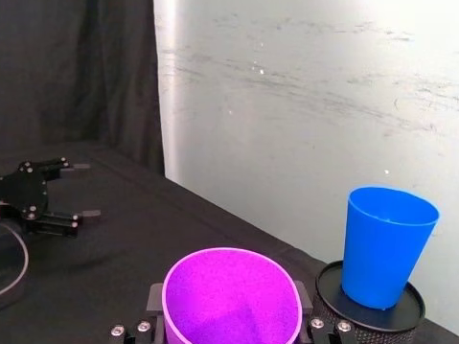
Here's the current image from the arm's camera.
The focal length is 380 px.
[INFO] depth reading for the blue cup seen at x=390, y=222: 254 mm
[INFO] length estimate for the blue cup seen at x=390, y=222: 95 mm
